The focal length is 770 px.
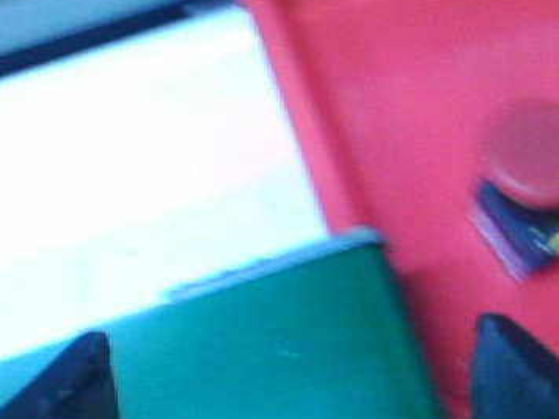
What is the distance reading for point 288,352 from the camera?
25.7cm

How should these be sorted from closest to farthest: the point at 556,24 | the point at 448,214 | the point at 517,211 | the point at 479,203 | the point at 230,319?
the point at 230,319 < the point at 517,211 < the point at 479,203 < the point at 448,214 < the point at 556,24

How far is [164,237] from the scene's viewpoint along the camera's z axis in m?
0.36

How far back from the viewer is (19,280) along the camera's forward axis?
0.36 meters

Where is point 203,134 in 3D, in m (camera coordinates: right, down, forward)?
(-0.038, -0.037, 0.380)

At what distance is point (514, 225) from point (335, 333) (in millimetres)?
88

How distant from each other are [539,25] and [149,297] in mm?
226

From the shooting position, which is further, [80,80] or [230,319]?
[80,80]

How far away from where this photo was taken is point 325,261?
10.51 inches

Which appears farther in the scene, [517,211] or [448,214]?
[448,214]

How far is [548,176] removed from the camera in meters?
0.26

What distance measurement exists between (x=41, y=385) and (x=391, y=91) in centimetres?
29.7

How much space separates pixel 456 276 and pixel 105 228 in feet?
0.53

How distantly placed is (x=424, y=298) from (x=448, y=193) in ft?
0.17

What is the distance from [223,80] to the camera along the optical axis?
39.1cm

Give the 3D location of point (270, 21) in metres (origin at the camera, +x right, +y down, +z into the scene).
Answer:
(-0.004, -0.090, 0.364)

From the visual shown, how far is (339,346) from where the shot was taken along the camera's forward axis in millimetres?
255

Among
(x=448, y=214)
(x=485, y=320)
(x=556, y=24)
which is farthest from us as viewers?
(x=556, y=24)

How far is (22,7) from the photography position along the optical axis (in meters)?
0.38

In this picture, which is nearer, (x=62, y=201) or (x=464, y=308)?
(x=464, y=308)

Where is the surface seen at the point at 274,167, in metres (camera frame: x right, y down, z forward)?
(-0.003, -0.020, 0.366)

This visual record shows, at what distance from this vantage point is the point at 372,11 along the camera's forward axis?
0.39 m

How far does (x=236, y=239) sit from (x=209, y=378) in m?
0.10
